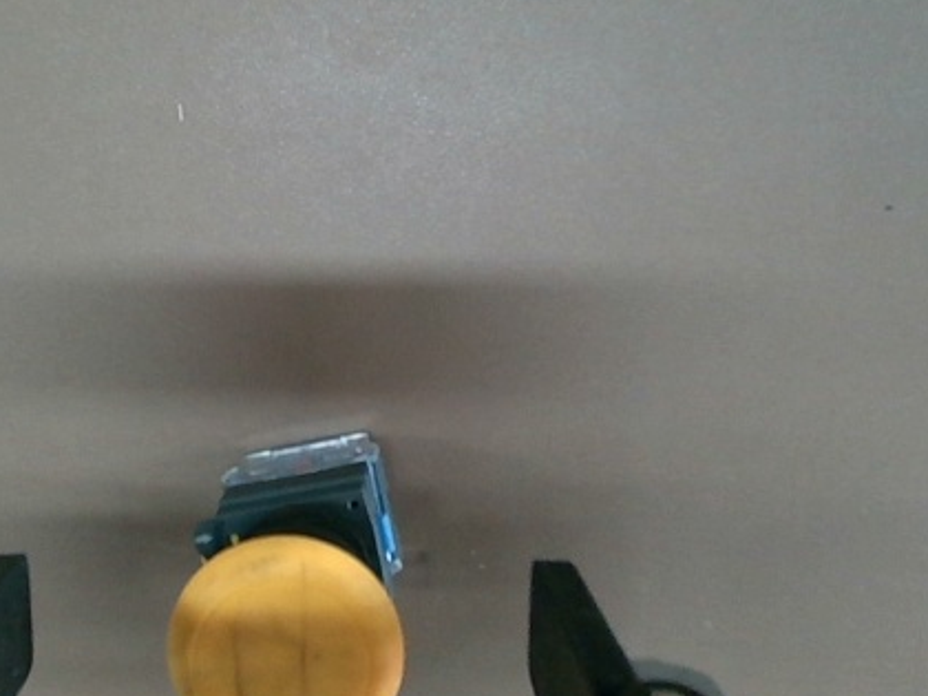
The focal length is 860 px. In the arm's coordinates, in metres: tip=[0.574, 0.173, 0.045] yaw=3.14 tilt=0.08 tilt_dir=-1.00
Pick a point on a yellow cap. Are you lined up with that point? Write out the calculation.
Yellow cap: at (283, 633)
Spot straight below the gripper: (289, 582)
Gap right in the picture: about 0.003 m
Gap up in the picture: about 0.006 m (as if seen from straight overhead; perspective puts the point's pixel below the landing spot)
Picture right, in the arm's axes = (cos(yaw), sin(yaw)) = (cos(3.14), sin(3.14)) = (-1.000, 0.002)
Picture up, in the arm's axes = (-sin(yaw), cos(yaw)) = (-0.002, -1.000)
Move = gap right * picture right + gap up * picture up = 0.003 * (-1.000, 0.002) + 0.006 * (-0.002, -1.000) = (-0.003, -0.006) m
Target = tip + move = (0.574, 0.173) + (-0.003, -0.006) = (0.571, 0.167) m
Length of the move = sqrt((-0.003)^2 + (-0.006)^2) = 0.007 m
Lined up (within 0.02 m)? 0.007 < 0.02, so yes
